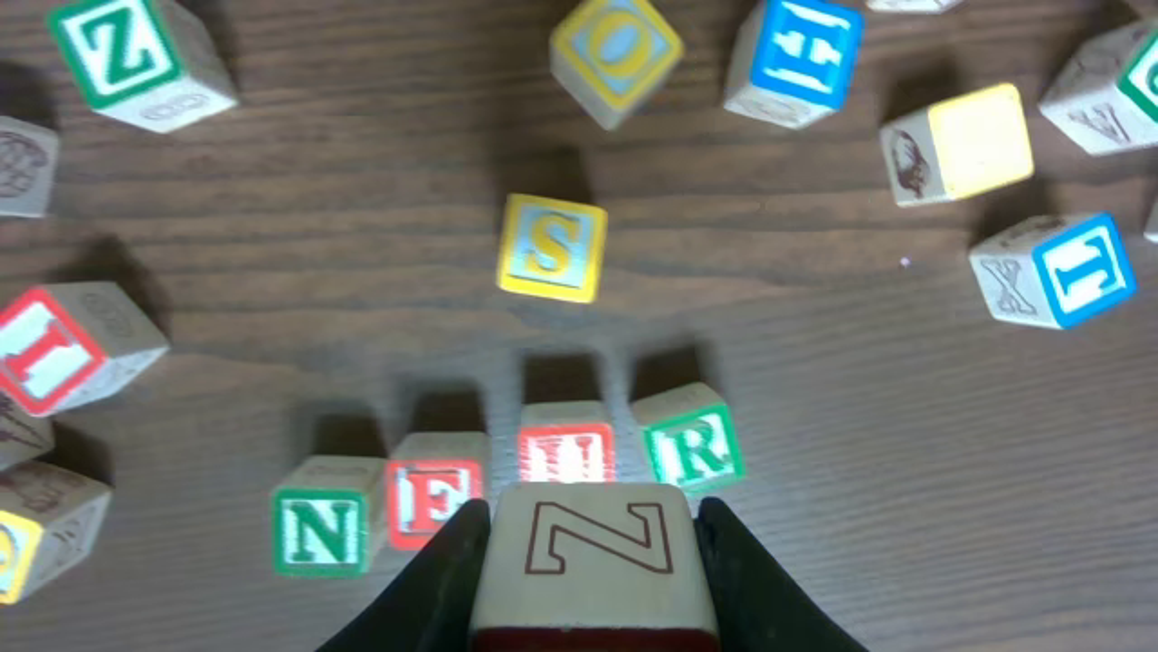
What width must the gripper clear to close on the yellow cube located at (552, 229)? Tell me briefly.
Somewhere near 3.1cm.
